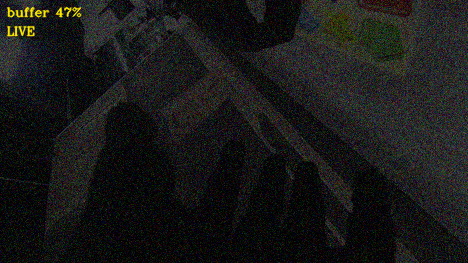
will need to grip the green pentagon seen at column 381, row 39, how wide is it 1.8 inches
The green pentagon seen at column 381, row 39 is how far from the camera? 7.5 inches
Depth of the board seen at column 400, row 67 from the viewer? 7.7 inches
